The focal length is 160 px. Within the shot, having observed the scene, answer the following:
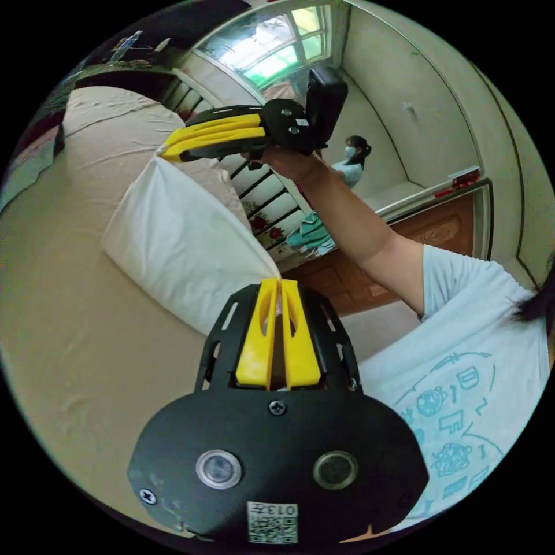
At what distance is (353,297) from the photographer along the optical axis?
4.599 feet

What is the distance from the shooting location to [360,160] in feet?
3.789

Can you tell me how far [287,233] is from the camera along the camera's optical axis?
0.979 metres

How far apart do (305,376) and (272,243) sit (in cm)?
105.8

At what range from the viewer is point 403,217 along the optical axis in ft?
2.559

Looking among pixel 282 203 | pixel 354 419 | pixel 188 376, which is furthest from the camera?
pixel 282 203

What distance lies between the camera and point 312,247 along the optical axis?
3.138 ft

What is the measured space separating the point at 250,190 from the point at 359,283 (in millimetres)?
1083

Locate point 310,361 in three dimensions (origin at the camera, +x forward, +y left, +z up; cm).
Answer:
(6.9, -1.4, -3.6)

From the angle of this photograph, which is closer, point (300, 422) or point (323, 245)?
point (300, 422)

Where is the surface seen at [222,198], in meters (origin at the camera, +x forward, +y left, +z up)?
(0.448, 0.178, 0.261)

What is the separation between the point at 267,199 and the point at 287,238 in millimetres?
263

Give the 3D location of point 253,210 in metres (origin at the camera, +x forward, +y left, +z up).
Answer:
(0.948, 0.164, 0.445)

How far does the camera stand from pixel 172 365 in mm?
235

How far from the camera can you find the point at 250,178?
2.660ft

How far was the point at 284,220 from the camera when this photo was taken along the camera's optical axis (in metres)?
0.925

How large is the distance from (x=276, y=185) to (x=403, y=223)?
33.32 inches

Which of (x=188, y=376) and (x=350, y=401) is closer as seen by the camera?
(x=350, y=401)

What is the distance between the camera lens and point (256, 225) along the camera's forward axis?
3.314 ft

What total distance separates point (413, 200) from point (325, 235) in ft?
2.036

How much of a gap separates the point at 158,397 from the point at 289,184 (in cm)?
95.0

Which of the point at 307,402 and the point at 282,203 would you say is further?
the point at 282,203

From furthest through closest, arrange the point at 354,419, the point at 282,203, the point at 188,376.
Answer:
1. the point at 282,203
2. the point at 188,376
3. the point at 354,419
